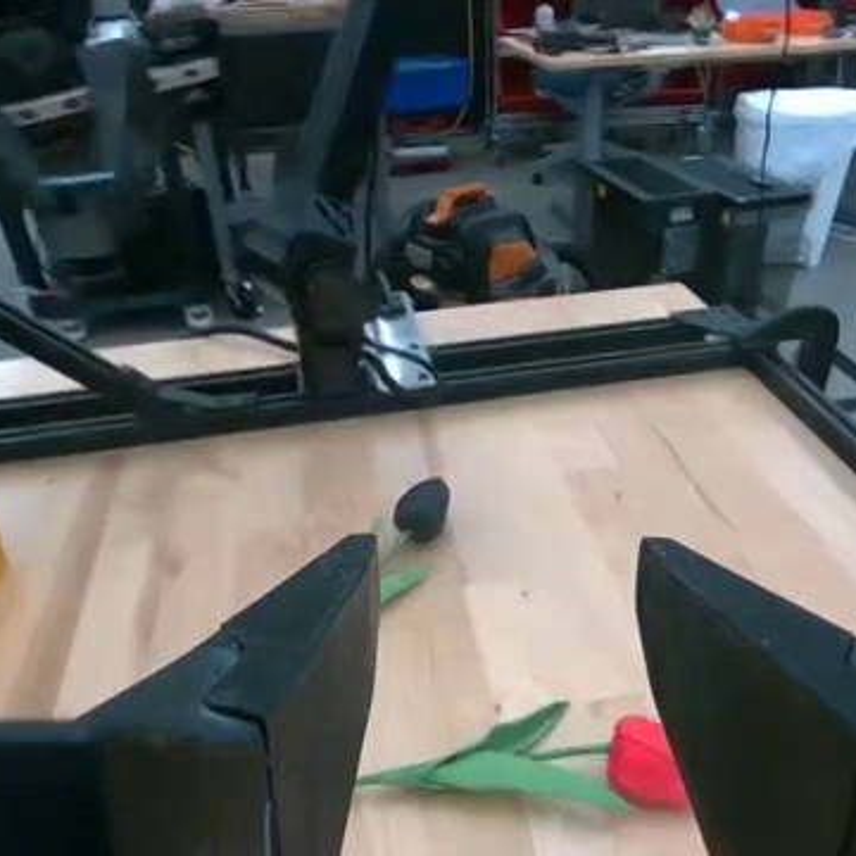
### Gripper shoves the red flower near (645,783) sideways, camera view: which way does it go, left or right?
right

### When the green leaf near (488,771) and the red flower near (645,783) are slid together sideways, which edge of the green leaf makes contact, left or right?
right

